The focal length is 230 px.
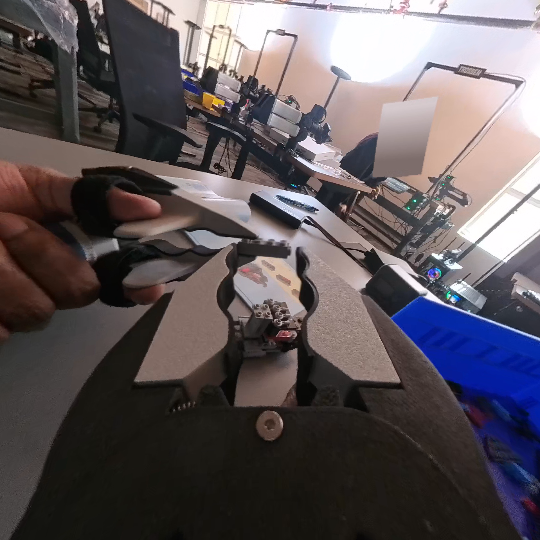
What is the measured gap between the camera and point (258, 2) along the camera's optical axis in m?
4.78

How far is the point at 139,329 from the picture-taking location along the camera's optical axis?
0.08m

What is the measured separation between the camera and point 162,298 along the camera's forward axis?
0.300 feet

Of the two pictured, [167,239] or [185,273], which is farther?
[167,239]

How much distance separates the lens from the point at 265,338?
0.677 ft

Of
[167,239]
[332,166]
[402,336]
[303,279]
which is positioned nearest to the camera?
[402,336]

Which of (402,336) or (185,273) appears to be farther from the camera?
(185,273)

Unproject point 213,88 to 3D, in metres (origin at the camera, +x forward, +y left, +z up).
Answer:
(1.416, 0.352, 1.134)

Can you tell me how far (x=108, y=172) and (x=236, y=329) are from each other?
156 millimetres

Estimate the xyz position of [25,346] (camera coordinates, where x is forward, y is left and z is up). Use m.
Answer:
(0.153, 0.165, -0.052)

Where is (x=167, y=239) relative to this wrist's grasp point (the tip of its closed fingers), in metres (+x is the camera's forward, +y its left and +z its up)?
(0.147, 0.135, 0.025)

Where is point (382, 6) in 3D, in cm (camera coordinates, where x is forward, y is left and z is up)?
(342.8, -169.6, 398.5)

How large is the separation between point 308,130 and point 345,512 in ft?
4.96

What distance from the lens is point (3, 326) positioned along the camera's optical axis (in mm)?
104

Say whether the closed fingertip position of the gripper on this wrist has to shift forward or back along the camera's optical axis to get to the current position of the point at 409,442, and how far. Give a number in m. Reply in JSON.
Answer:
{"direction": "back", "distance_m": 0.104}

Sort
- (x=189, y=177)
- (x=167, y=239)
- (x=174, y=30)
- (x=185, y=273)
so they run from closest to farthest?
(x=185, y=273), (x=167, y=239), (x=189, y=177), (x=174, y=30)

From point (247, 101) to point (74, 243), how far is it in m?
1.90

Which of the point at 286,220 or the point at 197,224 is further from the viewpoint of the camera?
the point at 286,220

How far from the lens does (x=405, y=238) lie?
2654 millimetres

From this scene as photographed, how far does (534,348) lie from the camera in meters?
0.28

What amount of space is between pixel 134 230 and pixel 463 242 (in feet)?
13.22

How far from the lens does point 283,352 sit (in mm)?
235

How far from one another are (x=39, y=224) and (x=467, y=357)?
417mm

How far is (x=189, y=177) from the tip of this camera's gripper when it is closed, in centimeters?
42.1

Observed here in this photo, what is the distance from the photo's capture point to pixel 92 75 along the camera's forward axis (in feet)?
7.75

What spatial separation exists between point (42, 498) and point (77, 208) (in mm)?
128

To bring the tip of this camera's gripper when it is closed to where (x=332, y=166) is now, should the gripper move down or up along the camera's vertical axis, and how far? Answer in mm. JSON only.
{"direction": "up", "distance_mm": 730}
